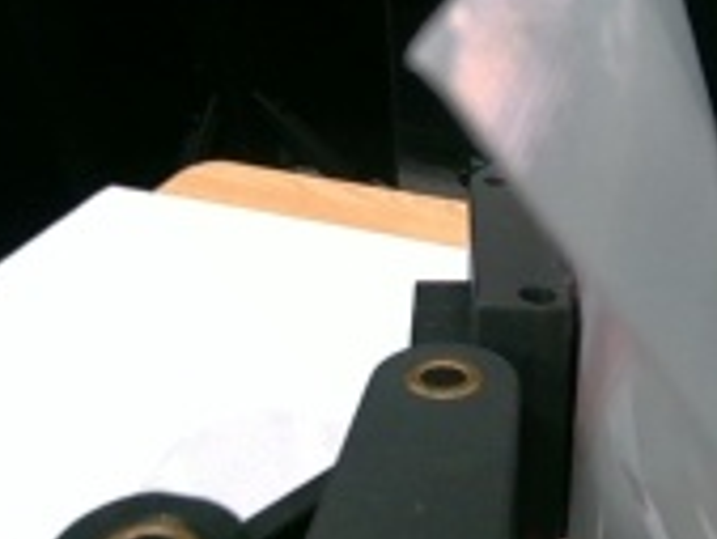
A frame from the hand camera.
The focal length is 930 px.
Distance of the spot at pixel column 65, row 511 from the lens? Tell me briefly.
Answer: Roughly 38.1 centimetres from the viewpoint.
Distance of the spot at pixel column 265, row 44 from the lens? Tell me briefly.
Answer: Roughly 158.3 centimetres from the viewpoint.
Distance of the spot at pixel column 116, row 282 from the lens? Tell me briefly.
Answer: Roughly 50.8 centimetres from the viewpoint.
